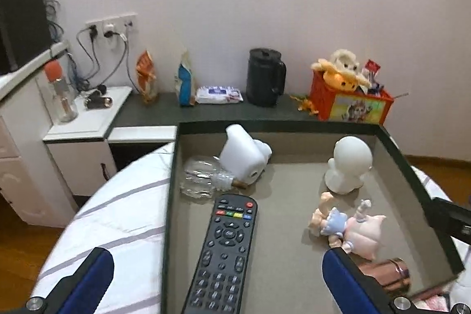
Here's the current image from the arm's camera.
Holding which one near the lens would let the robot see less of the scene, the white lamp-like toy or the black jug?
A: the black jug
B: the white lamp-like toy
A
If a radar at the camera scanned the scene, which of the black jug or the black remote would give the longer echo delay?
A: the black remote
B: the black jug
B
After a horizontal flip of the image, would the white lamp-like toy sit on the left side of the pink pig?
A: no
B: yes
A
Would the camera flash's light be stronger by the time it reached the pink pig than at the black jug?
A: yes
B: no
A
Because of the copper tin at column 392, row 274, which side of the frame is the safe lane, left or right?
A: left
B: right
A
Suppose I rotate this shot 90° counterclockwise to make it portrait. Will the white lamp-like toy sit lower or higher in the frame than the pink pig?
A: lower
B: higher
A
